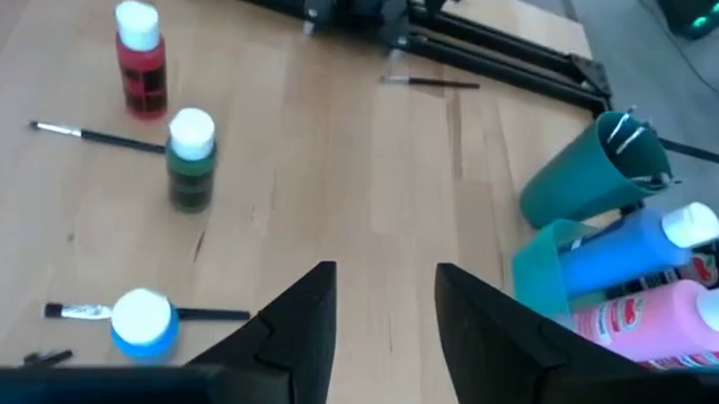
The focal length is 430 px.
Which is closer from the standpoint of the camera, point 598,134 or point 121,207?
point 121,207

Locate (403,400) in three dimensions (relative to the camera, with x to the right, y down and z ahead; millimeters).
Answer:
(35, 158, 335)

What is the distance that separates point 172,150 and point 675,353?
0.38m

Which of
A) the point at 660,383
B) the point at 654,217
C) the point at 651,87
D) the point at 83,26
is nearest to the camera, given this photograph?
the point at 660,383

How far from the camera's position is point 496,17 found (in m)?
0.62

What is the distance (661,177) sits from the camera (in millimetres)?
375

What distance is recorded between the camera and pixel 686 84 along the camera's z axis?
8.552ft

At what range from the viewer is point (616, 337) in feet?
1.09

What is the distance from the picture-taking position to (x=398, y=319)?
0.36m

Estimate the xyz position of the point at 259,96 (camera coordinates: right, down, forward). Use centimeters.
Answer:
(-9.9, -10.3, 41.7)

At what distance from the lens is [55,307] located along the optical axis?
0.28 meters

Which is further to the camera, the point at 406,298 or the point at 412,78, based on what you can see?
the point at 412,78

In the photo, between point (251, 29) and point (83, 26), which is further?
point (251, 29)

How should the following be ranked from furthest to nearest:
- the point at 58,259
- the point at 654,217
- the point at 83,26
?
1. the point at 83,26
2. the point at 654,217
3. the point at 58,259

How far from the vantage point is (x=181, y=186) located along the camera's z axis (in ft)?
0.99

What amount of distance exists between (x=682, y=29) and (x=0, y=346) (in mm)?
3711

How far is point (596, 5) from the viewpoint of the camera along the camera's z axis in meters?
2.65

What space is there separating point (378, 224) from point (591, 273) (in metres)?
0.19

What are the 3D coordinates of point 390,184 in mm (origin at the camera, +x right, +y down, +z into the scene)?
(30, -18, 426)

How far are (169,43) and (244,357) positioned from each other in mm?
424

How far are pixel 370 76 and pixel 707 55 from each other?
11.223 feet

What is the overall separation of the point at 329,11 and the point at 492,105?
9.01 inches

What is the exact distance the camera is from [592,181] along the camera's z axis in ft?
1.26
